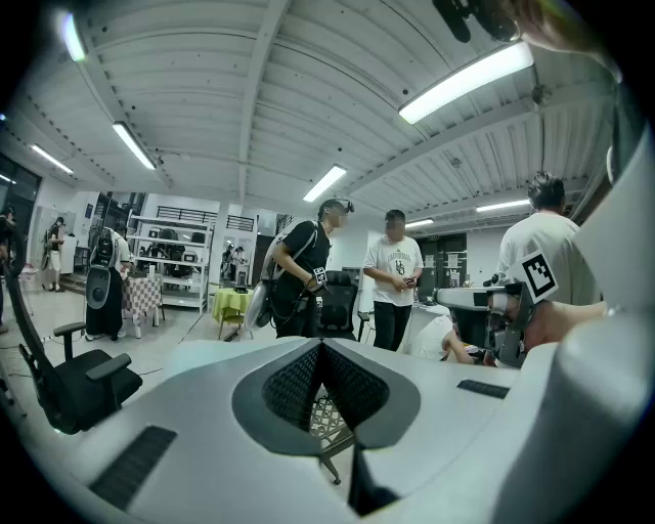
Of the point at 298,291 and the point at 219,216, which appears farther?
the point at 219,216

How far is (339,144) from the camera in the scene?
183.9 centimetres

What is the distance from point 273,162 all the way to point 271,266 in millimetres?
2150

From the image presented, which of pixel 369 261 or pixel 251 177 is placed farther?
pixel 251 177

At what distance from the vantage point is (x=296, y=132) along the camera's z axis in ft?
5.416

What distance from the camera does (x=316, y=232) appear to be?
1093 mm

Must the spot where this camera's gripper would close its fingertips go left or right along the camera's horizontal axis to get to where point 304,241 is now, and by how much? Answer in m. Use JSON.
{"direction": "left", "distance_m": 0.148}

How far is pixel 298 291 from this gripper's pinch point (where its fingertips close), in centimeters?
99.2

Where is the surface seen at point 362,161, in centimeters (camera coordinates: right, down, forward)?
(59.6, -159.0, 212.6)

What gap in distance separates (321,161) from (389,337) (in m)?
2.624

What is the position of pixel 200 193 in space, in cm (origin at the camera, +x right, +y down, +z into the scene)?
(-300.0, -165.4, 293.7)

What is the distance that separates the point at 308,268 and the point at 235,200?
349.5cm

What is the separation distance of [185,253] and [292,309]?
316.1 cm

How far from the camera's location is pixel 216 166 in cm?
227.0

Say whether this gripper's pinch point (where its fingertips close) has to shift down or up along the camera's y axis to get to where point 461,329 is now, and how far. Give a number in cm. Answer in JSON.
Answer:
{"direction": "down", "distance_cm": 4.9}

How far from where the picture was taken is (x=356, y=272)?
4.328 m

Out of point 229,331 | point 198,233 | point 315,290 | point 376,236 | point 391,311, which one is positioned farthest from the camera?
point 376,236

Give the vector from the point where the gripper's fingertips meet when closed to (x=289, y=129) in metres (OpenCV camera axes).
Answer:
(-0.466, -1.770, 1.486)

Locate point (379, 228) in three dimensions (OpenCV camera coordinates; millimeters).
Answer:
(1609, -998, 4359)

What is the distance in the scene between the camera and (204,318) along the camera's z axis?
238.0 centimetres

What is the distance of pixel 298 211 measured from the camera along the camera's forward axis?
4.138m

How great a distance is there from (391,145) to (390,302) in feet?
6.619

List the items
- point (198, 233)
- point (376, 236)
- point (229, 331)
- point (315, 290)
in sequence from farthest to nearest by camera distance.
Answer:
point (376, 236) → point (198, 233) → point (229, 331) → point (315, 290)

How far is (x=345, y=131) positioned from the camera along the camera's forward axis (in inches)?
62.39

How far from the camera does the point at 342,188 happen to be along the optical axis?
10.005 feet

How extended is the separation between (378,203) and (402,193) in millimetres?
683

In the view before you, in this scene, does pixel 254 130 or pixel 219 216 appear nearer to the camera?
pixel 254 130
